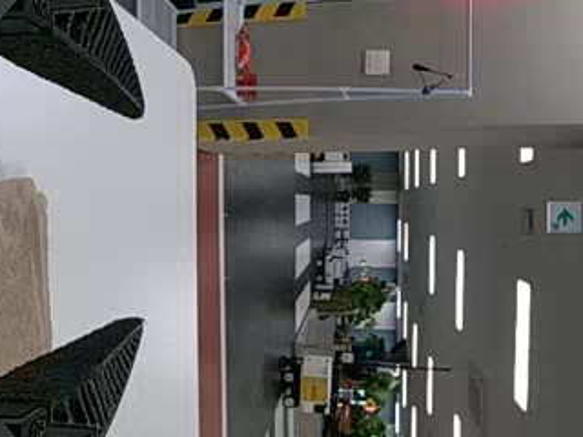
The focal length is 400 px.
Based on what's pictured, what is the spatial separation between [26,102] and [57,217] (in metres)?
0.103

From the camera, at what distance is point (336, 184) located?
1058.7cm

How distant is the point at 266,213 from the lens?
4.824 metres

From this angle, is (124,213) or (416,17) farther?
(416,17)

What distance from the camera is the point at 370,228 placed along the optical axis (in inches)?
411.25

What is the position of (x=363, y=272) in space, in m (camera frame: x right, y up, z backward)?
(1.928, -1.438, -10.528)

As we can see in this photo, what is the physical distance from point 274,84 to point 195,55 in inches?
18.57

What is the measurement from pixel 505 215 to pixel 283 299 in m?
3.145

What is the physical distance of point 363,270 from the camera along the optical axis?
34.536 feet

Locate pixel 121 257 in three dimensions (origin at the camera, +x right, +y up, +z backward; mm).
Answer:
(-198, -46, -463)

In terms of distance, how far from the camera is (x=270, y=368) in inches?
197.17

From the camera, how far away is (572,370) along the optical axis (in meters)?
2.894

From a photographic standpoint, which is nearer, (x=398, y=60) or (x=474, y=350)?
(x=398, y=60)

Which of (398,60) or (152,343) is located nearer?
(152,343)

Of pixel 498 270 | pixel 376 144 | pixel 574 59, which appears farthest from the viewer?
pixel 498 270

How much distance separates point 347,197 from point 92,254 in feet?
33.729

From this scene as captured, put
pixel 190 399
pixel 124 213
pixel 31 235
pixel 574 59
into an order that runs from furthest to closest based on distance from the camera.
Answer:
pixel 574 59, pixel 190 399, pixel 124 213, pixel 31 235

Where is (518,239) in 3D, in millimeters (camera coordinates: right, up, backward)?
(2310, -214, -3943)

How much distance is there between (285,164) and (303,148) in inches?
131.97

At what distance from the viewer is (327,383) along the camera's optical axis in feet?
17.647

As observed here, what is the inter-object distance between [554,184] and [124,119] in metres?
3.629

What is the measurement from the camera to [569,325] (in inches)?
116.42

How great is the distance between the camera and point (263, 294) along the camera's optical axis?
4.701 metres
